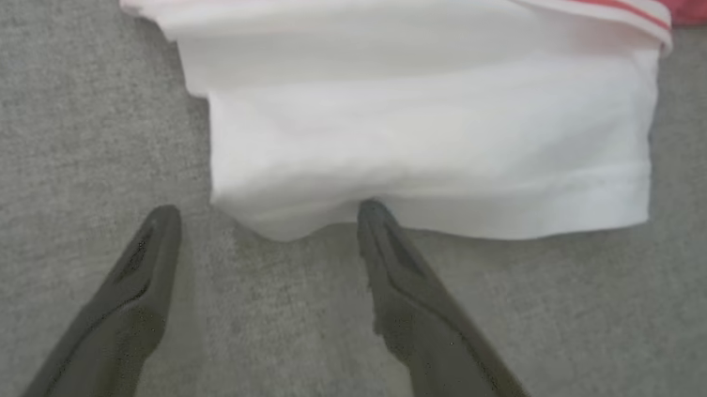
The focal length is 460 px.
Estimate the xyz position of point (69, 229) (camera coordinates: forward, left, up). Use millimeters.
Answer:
(88, 59, -7)

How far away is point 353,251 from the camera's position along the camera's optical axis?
0.366 ft

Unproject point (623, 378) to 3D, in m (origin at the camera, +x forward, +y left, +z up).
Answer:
(0.139, -0.072, -0.049)

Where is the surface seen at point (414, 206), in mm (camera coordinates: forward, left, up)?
(110, -14, -2)

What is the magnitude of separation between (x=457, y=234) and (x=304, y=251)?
42mm

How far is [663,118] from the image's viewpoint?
164 mm

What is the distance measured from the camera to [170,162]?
9.8cm

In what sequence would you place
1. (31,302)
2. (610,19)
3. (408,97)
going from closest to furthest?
1. (31,302)
2. (408,97)
3. (610,19)

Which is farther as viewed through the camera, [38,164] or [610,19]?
[610,19]

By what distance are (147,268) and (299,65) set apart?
0.195 feet

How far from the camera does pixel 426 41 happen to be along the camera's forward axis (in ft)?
0.394

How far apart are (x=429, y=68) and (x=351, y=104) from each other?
0.026 meters

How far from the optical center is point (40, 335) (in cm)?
8.2

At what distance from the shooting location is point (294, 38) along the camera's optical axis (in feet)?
0.347

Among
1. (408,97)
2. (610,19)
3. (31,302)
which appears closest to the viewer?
(31,302)

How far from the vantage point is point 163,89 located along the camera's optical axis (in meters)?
0.101

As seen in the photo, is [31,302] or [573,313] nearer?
[31,302]

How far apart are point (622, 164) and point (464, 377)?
0.284 feet

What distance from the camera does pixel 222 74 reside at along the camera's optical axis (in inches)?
4.02

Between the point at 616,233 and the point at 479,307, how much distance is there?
0.171 feet

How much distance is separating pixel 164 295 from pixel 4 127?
53 millimetres

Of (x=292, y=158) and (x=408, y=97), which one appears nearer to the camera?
(x=292, y=158)

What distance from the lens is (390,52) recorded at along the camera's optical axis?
117 mm
